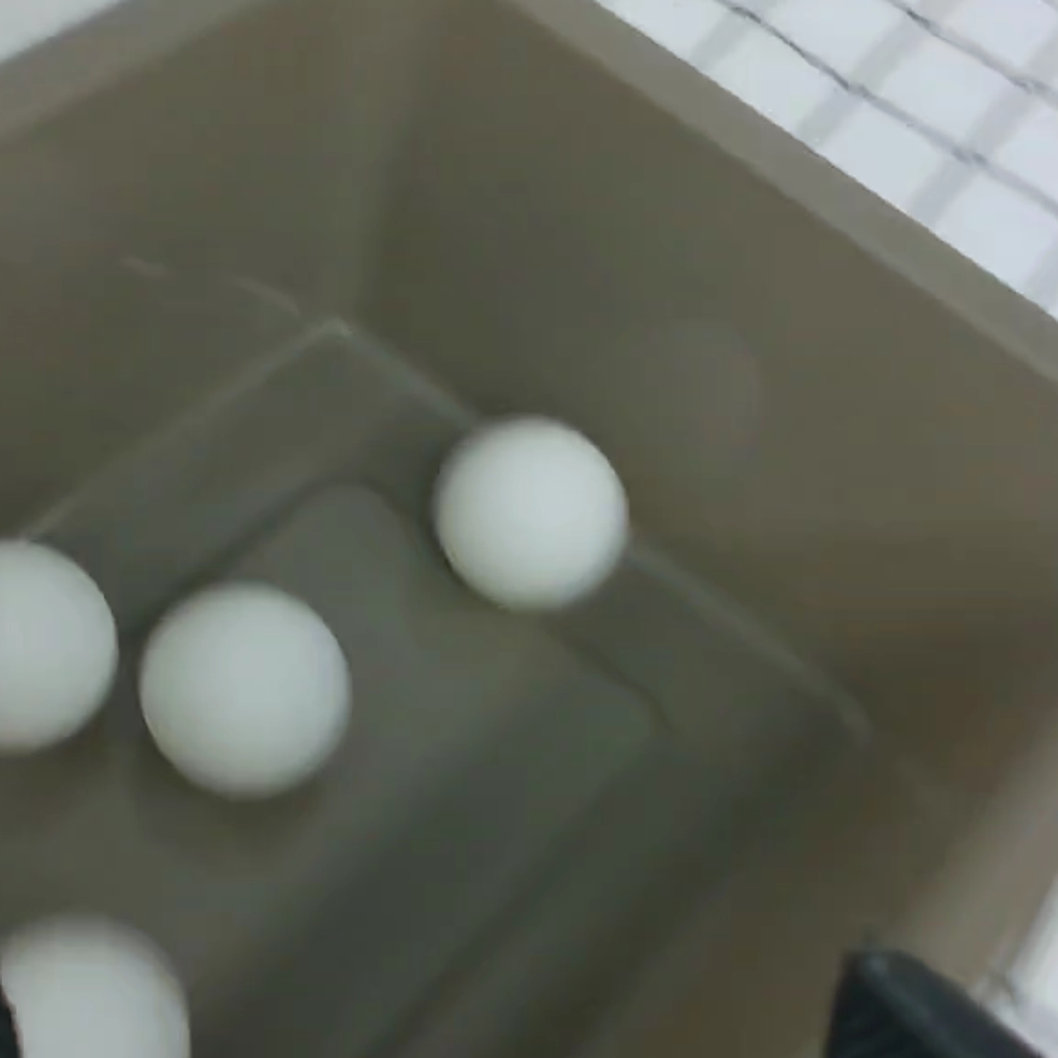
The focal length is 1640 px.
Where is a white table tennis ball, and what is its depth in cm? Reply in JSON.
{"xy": [247, 668], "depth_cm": 30.8}
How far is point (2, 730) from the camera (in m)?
0.314
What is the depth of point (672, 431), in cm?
36.9
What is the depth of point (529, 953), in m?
0.322
